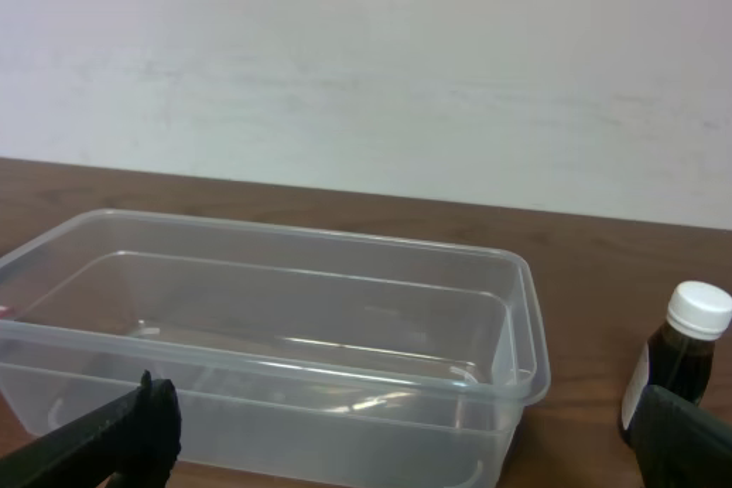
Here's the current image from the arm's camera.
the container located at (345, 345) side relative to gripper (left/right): Left
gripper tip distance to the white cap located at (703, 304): 220 millimeters
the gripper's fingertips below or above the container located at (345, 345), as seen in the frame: Below
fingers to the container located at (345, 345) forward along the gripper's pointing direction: 223 millimeters
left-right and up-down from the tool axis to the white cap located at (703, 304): Right: 160 millimeters, down: 56 millimeters
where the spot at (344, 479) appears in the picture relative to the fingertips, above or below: Below
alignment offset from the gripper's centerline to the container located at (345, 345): Left: 48 millimeters, down: 143 millimeters
